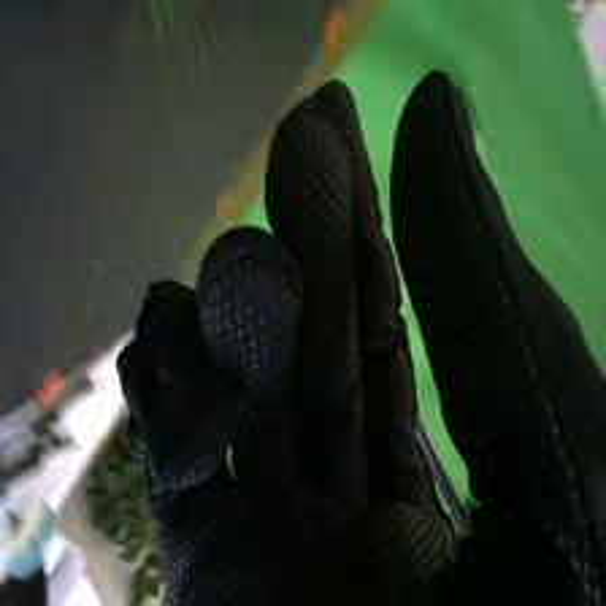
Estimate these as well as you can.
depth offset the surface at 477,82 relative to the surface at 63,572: -111 centimetres.
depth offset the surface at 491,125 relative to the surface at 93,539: -135 centimetres.
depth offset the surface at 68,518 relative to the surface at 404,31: 135 centimetres.
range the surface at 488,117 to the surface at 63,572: 315 centimetres.
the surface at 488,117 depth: 118 centimetres.
